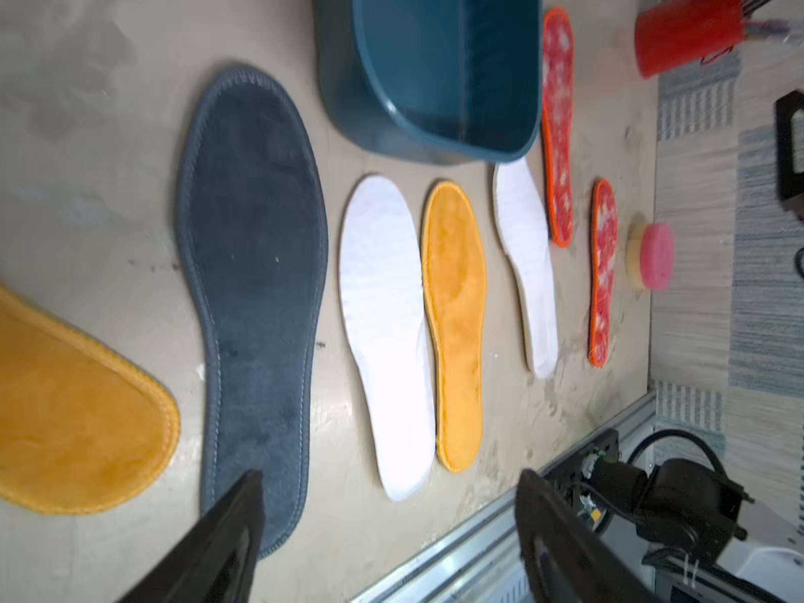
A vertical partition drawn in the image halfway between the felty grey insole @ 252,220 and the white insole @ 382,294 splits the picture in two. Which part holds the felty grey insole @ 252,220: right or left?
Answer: Left
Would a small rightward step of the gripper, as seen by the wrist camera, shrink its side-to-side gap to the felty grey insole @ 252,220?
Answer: No
